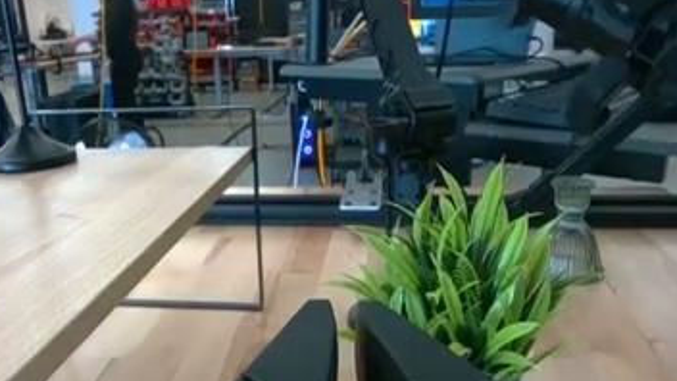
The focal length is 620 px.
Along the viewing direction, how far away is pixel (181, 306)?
54.9 centimetres or so.
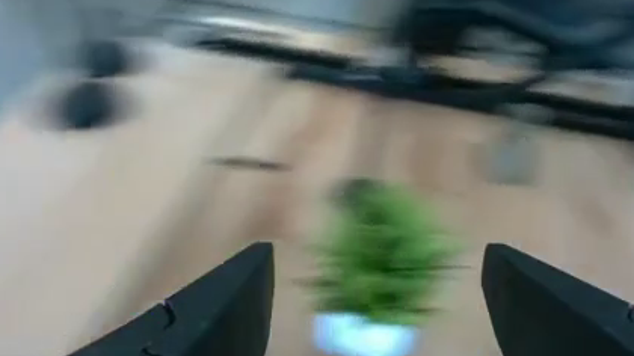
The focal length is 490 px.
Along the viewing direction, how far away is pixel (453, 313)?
48.6 centimetres or so.
